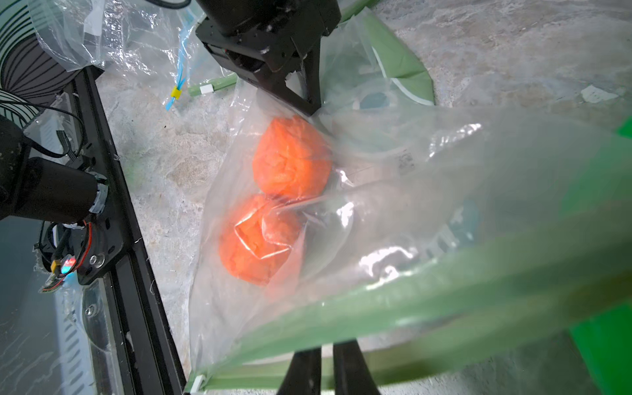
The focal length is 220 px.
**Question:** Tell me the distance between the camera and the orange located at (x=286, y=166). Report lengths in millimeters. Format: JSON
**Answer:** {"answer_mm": 182}

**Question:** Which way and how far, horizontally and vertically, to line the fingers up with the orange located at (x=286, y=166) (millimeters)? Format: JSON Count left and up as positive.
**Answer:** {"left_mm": 31, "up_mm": 26}

